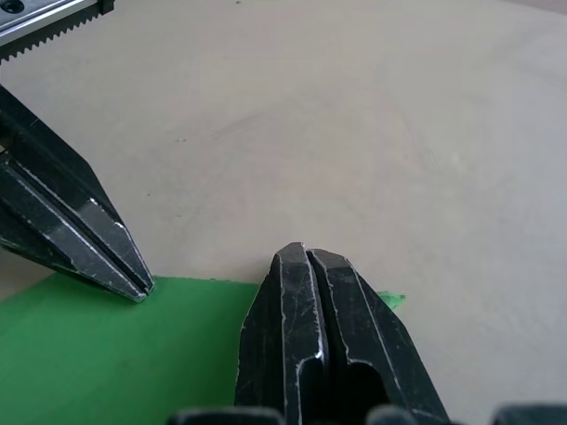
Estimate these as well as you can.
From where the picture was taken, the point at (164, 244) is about 11.8 centimetres away.
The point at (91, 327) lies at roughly 10.1 centimetres from the camera.
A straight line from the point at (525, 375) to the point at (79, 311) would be 12.0 centimetres long.
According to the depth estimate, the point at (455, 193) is 12.8 centimetres from the camera.
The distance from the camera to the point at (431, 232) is 11.8 centimetres.
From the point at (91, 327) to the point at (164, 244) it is 3.2 centimetres.
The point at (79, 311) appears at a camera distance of 10.4 centimetres.
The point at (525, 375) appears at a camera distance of 8.7 centimetres.
